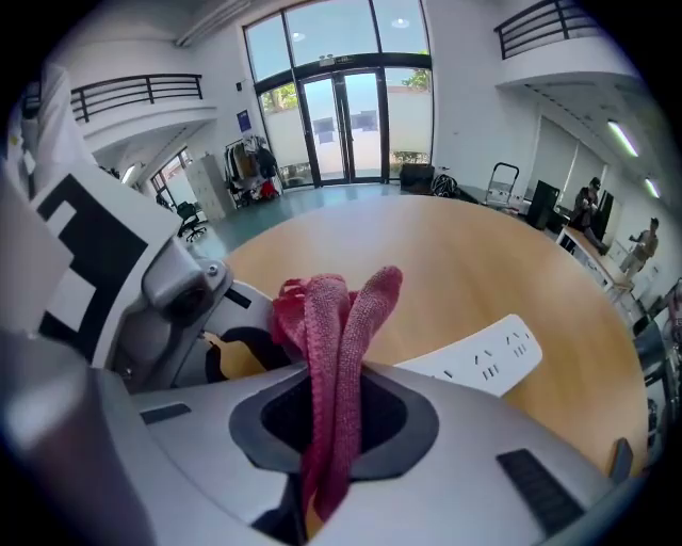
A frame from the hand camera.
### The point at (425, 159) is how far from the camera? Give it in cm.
263.1 centimeters.

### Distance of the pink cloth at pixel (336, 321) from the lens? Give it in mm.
96 millimeters.

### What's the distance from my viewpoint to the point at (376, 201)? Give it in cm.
39.4 centimeters.

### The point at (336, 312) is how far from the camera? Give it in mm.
98 millimeters.

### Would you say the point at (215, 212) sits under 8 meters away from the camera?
Yes.

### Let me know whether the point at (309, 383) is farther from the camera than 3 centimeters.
Yes.

